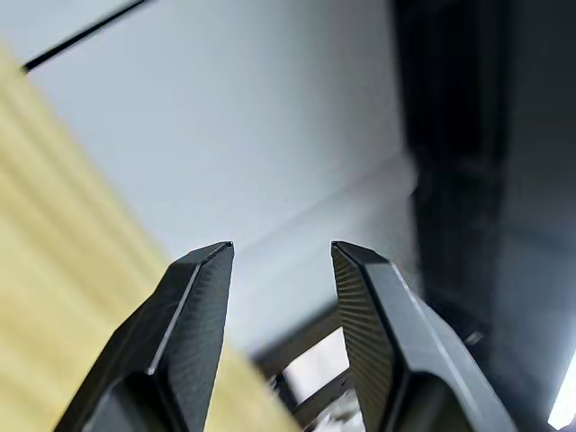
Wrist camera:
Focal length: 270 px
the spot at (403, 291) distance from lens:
6 cm
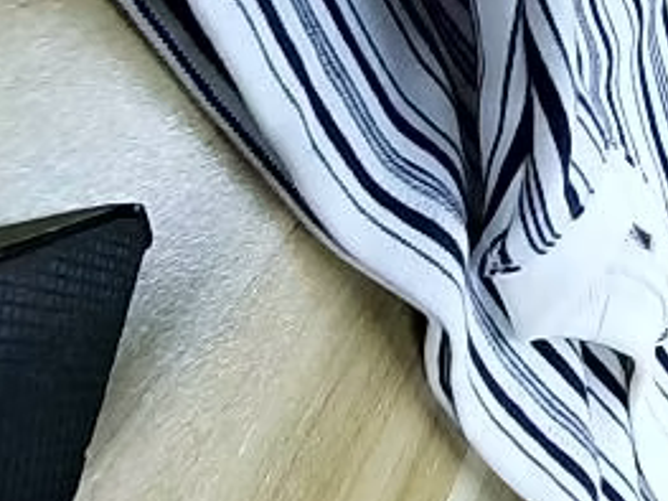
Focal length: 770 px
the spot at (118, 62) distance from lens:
11 cm
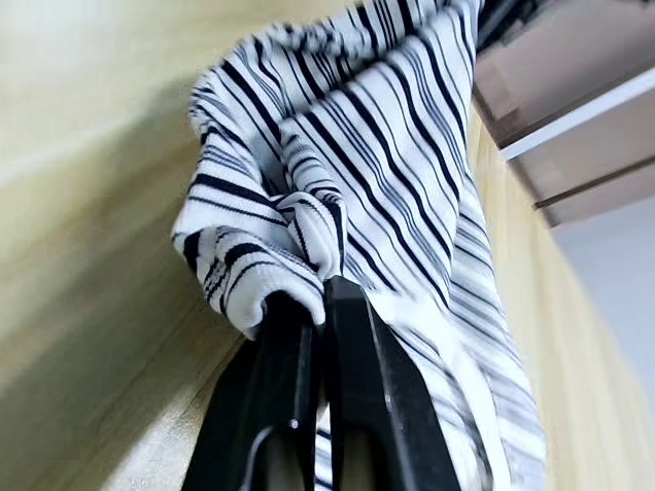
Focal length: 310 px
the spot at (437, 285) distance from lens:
18 cm
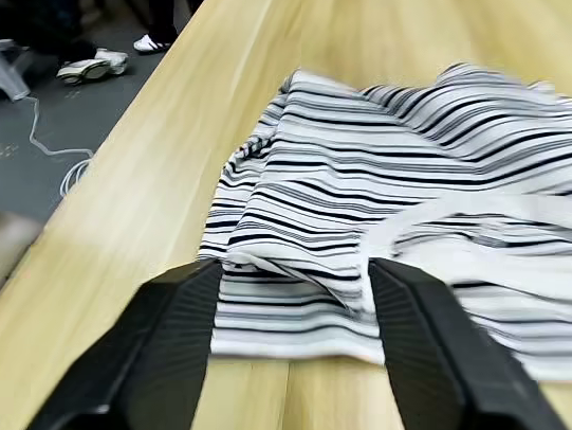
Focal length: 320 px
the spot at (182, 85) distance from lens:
33 cm
